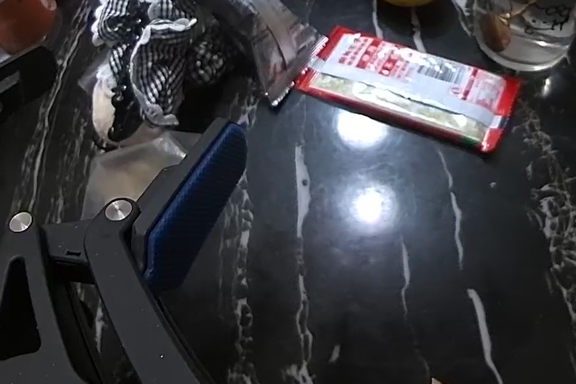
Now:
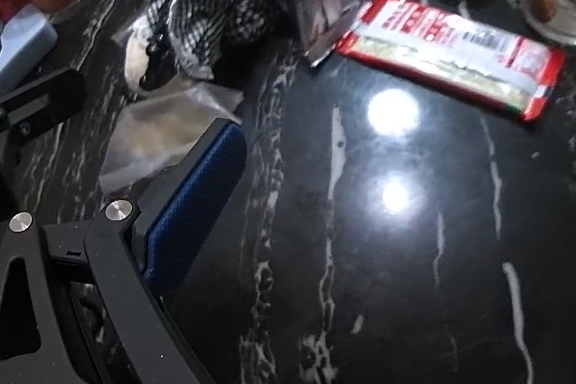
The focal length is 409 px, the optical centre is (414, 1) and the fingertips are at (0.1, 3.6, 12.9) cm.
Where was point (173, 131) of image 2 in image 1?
[144, 180]
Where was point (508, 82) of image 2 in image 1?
[463, 114]
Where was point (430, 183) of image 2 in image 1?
[393, 217]
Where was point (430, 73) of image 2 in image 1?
[387, 108]
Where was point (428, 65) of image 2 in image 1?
[384, 101]
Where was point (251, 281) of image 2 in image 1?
[232, 318]
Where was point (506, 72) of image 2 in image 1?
[462, 104]
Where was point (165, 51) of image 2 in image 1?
[130, 102]
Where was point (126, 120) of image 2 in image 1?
[98, 171]
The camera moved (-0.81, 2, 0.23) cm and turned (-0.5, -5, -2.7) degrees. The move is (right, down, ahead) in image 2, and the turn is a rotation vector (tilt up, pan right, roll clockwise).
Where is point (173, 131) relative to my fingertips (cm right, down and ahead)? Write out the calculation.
Same point in image 1: (144, 180)
Lens distortion: too large to triangulate
Depth ≈ 17.8 cm
Right of the camera ≈ -12.5 cm
Down from the camera ≈ 6.7 cm
Offset = (right, down, depth) − fingertips = (-12.5, 6.7, 17.8) − (0.1, 3.6, 12.9) = (-12.6, 3.1, 4.9) cm
Is that point where the fingertips would close? no
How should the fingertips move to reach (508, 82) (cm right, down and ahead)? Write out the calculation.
Same point in image 1: (463, 114)
Lens distortion: small
Without the rotation = (463, 114) rotated by (0.5, 5, 2.7) degrees = (494, 115)
Parallax in y = 115 − 82 = 33 px
Pixels from centre = 115 − 1 = 114 px
Depth = (focal length × move down − pixels from centre × move ahead) / parallax = (409 × 2 − 114 × 0.23) / 33 = (818 − 26.22) / 33 = 791.78 / 33 = 24.0 cm
Right of the camera ≈ 5.7 cm
Down from the camera ≈ 4.9 cm
Offset = (right, down, depth) − fingertips = (5.7, 4.9, 24.0) − (0.1, 3.6, 12.9) = (5.6, 1.3, 11.1) cm
Is that point where the fingertips would close? no
